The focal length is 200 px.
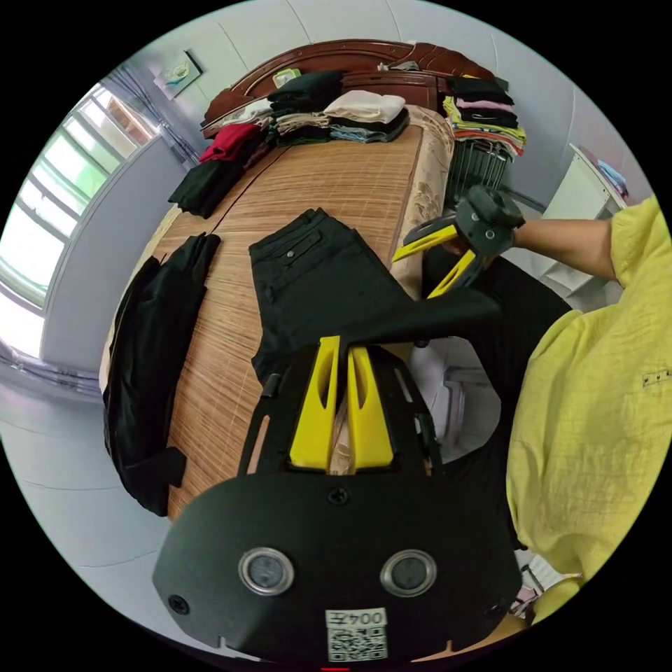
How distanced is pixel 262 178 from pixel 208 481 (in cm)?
141.8

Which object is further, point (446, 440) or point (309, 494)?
point (446, 440)

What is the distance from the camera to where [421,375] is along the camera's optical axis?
3.559 feet

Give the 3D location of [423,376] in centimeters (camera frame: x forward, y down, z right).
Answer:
(108.0, 19.8, 50.0)

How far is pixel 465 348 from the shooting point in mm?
1032

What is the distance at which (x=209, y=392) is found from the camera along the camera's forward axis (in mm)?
564

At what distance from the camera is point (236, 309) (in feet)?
1.999

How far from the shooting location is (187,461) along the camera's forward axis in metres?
0.524

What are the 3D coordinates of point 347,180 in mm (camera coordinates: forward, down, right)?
(659, -671, 41)

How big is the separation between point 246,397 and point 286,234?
1.799ft

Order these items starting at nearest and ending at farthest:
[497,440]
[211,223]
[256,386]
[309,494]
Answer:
[309,494]
[497,440]
[256,386]
[211,223]

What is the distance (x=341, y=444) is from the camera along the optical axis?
16.96 inches

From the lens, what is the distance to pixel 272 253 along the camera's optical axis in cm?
60.6

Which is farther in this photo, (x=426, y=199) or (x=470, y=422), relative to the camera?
(x=470, y=422)

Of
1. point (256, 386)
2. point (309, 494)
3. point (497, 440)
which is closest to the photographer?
point (309, 494)

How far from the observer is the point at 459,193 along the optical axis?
42.21 inches

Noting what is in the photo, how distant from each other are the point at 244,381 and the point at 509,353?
27.37 inches

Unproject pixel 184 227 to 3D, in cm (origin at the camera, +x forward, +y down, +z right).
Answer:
(92.1, -74.2, -99.3)

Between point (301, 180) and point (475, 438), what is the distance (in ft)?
4.990

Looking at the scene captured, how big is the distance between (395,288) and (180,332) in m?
0.752

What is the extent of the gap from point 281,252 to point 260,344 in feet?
1.014

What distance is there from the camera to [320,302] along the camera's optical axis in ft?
1.616

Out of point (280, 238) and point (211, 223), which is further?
point (211, 223)
